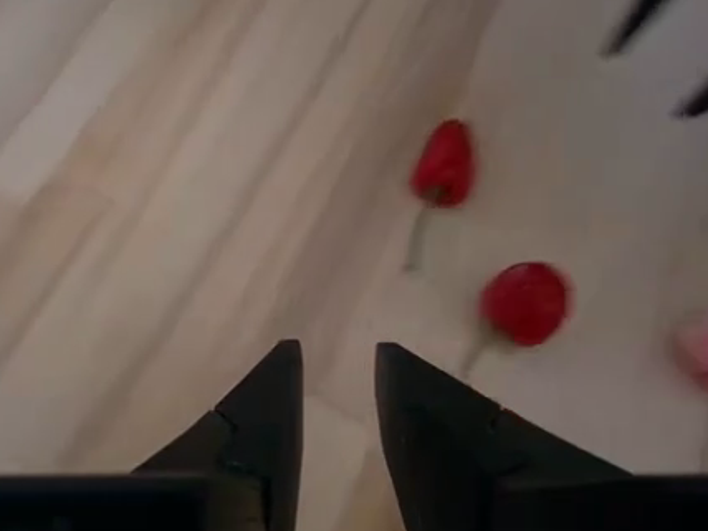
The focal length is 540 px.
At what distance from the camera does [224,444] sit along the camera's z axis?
0.06m

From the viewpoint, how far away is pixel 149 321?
16.7 cm

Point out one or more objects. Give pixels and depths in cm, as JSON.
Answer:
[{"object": "red cherry", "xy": [526, 301], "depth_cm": 16.9}]

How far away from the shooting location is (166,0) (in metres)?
0.21

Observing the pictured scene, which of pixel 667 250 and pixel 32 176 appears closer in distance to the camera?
pixel 32 176

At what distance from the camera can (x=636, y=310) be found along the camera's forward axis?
193 millimetres

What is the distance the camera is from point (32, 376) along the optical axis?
15.6 cm

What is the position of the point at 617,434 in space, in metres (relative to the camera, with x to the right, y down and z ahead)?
(0.082, 0.053, 0.176)

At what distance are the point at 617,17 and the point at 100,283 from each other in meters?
0.23

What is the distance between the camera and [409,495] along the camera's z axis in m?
0.09

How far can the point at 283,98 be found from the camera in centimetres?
20.4

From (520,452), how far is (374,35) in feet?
0.64

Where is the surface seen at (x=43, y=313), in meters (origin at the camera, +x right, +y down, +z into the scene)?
(-0.101, 0.016, 0.163)

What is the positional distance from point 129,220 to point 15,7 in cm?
11.1

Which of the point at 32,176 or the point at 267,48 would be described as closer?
the point at 32,176

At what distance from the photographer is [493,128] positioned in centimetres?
21.2

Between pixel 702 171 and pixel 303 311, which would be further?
pixel 702 171

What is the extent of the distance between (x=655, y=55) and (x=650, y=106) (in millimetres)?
27
